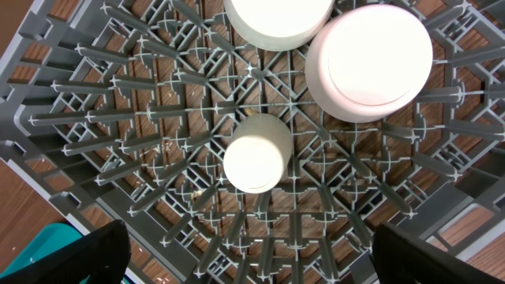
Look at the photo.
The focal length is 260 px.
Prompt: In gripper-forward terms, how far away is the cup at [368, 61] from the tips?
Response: 6.4in

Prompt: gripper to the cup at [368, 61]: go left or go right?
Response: Right

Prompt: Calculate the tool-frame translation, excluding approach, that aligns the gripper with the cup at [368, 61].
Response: Right 4.1in, up 1.6in

